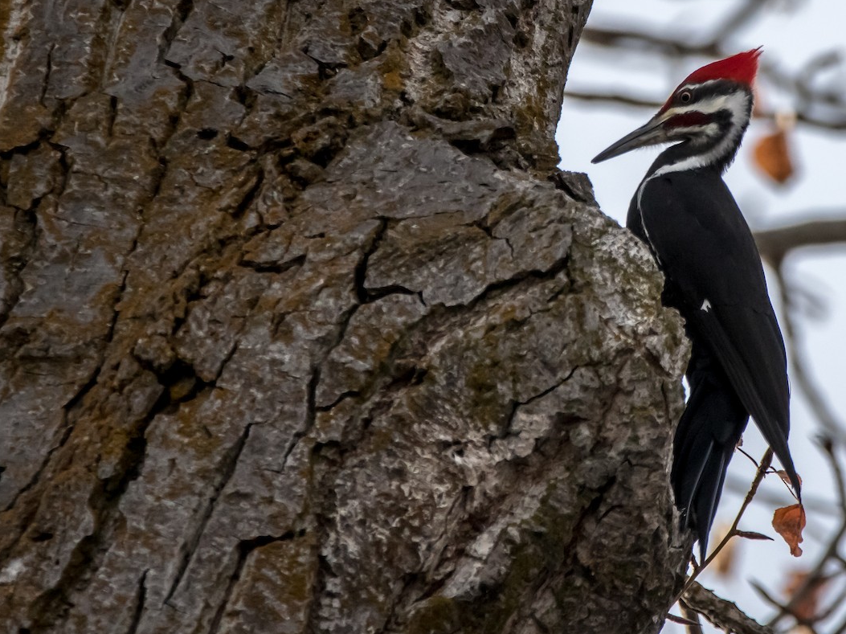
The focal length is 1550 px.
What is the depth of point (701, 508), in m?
1.095
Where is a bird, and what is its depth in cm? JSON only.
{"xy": [711, 282], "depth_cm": 126.4}
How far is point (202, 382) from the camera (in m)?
0.825
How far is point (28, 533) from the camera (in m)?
0.794
